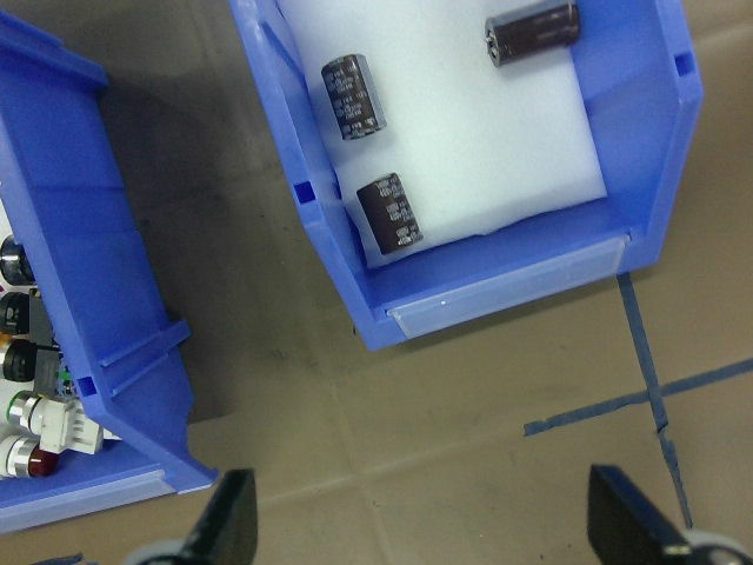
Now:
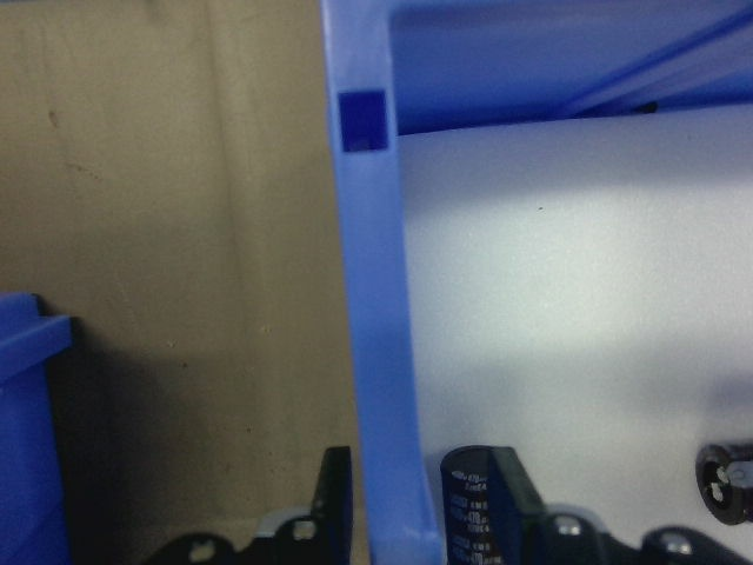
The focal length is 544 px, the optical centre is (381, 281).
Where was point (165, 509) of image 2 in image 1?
[184, 182]
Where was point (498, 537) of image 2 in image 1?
on the gripper
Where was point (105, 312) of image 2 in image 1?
[123, 63]
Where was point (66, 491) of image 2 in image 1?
[124, 183]
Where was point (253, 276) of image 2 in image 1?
[200, 18]
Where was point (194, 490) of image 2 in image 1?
[198, 165]
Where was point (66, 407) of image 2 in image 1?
[113, 128]
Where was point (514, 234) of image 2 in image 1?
out of view
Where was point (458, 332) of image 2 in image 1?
out of view
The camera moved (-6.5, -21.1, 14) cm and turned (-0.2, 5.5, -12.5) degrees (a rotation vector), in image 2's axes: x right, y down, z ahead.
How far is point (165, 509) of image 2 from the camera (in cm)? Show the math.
Same point in image 1: (184, 182)
Lens distortion: small
With the camera's turn undone = (184, 182) rotated by (0.2, -5.5, 12.5) degrees = (151, 128)
Disparity in y = 128 − 509 = -381 px
Pixels from centre = 128 − 281 = -153 px
Depth = (focal length × move down − pixels from centre × move ahead) / disparity = (544 × (-21.1) − (-153) × 14) / (-381) = (-11478.4 − (-2142)) / (-381) = -9336.4 / (-381) = 24.5 cm
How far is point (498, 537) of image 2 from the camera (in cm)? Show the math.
Same point in image 1: it moves with the camera, so can't triangulate
Depth ≈ 14.1 cm
